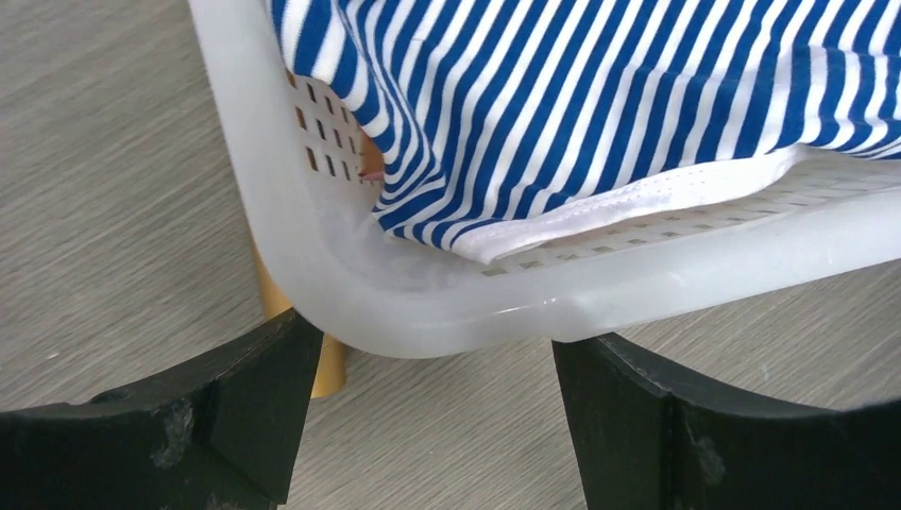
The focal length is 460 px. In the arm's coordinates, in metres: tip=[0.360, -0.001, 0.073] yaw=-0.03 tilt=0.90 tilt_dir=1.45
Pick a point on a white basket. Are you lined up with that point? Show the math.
White basket: pixel (405, 300)
Where the gripper would land if it went straight down: (435, 316)
Error right in the image ≈ -0.011 m
Error up in the image ≈ 0.009 m
Image right, in the arm's axes = (cos(yaw), sin(yaw)) = (cos(-0.03), sin(-0.03)) = (1.000, -0.030)
Image up, in the arm's axes = (-sin(yaw), cos(yaw)) = (0.030, 1.000)
Move = error right × image right + error up × image up = -0.011 × (1.000, -0.030) + 0.009 × (0.030, 1.000) = (-0.011, 0.009) m
Target = tip + move = (0.360, -0.001) + (-0.011, 0.009) = (0.349, 0.008) m
Length of the move = √((-0.011)² + 0.009²) = 0.014 m
Lined up (within 0.02 m)? 0.014 < 0.02, so yes
